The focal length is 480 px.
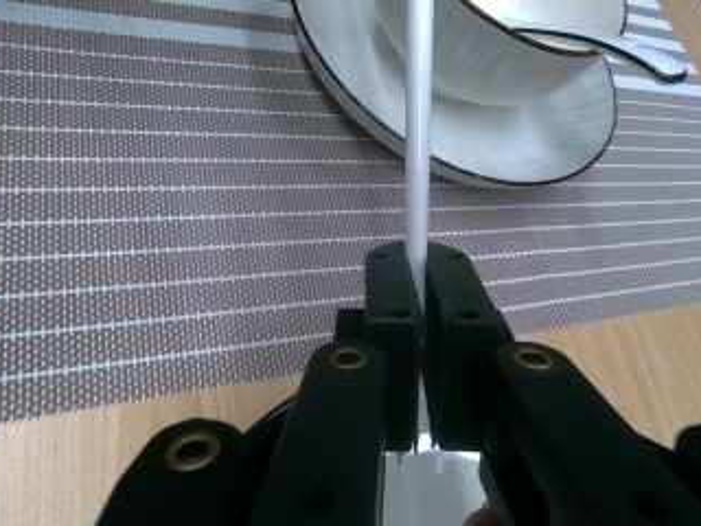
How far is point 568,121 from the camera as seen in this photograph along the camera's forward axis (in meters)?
0.251

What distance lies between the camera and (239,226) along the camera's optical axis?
0.184 meters

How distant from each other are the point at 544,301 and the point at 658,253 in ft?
0.308

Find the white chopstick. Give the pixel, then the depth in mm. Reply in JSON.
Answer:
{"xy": [419, 132], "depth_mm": 94}

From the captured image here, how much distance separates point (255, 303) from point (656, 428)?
18.6 centimetres

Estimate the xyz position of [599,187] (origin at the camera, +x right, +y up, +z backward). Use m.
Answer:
(0.141, 0.043, -0.264)

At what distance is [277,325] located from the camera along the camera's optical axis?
173 mm

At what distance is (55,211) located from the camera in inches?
6.48

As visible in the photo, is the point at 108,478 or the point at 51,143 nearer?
the point at 108,478

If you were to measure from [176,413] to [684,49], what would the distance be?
1.465 feet

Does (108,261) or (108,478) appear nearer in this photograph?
(108,478)

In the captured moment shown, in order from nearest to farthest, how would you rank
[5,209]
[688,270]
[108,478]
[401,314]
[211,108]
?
[401,314] < [108,478] < [5,209] < [211,108] < [688,270]

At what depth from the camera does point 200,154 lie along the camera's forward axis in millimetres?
191

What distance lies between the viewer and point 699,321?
0.247 m

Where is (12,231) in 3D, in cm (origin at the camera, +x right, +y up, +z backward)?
(-11.0, 1.0, -15.8)

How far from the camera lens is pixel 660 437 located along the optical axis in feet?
0.682

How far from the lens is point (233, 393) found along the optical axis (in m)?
0.159

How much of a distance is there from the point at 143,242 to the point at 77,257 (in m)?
0.021
